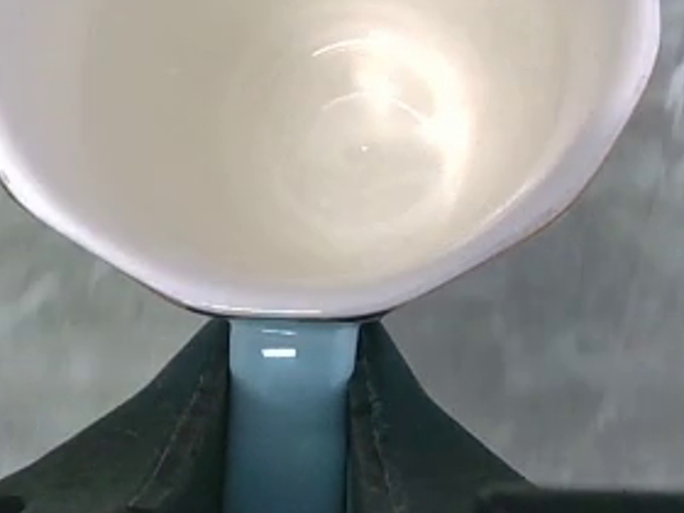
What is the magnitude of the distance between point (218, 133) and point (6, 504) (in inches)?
3.09

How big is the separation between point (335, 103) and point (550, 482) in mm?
146

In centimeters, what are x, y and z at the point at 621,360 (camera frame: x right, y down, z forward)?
(7.5, 2.8, 25.9)

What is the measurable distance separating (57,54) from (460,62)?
0.058 m

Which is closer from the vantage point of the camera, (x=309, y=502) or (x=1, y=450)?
(x=309, y=502)

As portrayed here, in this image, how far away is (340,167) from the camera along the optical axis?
14.7cm

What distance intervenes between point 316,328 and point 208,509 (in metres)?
0.026

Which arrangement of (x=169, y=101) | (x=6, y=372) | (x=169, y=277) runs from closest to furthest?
(x=169, y=277), (x=169, y=101), (x=6, y=372)

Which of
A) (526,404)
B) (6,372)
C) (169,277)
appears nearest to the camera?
(169,277)

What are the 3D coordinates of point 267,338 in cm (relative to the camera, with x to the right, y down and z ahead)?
(-0.9, 1.0, 11.5)

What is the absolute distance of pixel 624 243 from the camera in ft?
0.848

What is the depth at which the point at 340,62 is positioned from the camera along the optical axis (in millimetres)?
149

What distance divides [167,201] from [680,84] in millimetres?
178

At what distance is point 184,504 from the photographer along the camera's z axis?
8.4 centimetres

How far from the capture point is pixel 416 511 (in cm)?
7.4

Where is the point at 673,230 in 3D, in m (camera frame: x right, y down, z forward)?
(0.090, -0.007, 0.261)

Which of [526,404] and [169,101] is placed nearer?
[169,101]

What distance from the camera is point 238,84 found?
0.146 metres

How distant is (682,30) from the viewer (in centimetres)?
26.0

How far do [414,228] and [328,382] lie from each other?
0.034 m

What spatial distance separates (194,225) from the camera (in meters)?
0.131

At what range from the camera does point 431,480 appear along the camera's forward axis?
0.084 meters

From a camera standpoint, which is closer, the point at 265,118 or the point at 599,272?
the point at 265,118
